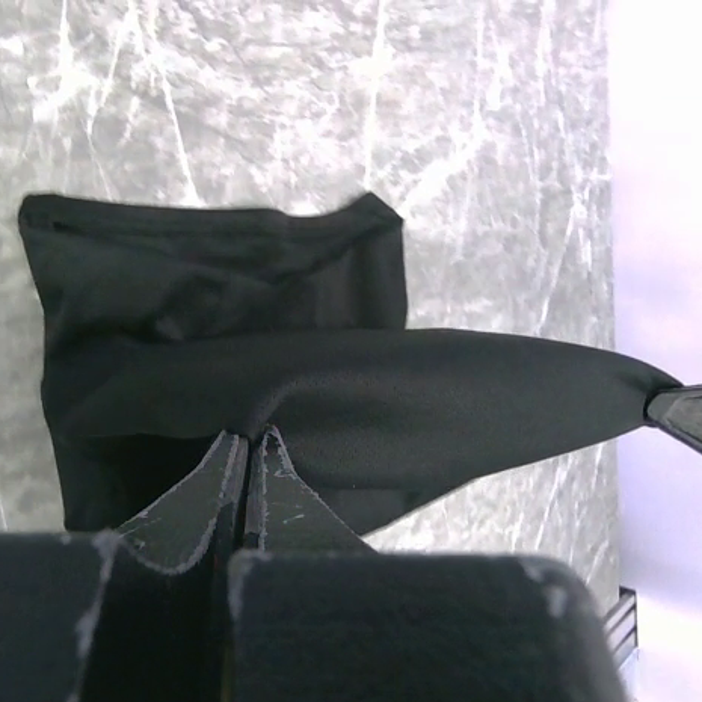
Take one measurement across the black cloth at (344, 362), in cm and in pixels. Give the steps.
True span ~ 26.0 cm
Endpoints: (45, 364), (639, 361)
Span in pixels = sqrt((639 - 45)**2 + (364 - 361)**2) = 594 px
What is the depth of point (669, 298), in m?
0.619
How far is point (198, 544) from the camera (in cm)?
7.5
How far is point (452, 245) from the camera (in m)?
0.443
